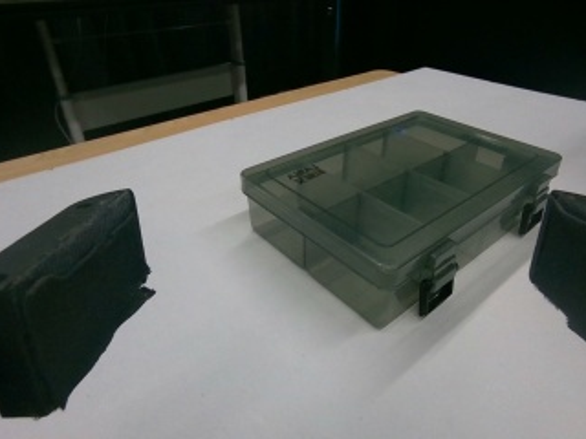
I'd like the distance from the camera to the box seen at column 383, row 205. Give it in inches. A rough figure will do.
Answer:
The box seen at column 383, row 205 sits about 9in away.
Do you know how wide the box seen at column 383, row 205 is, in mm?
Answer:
I'd estimate 202mm.
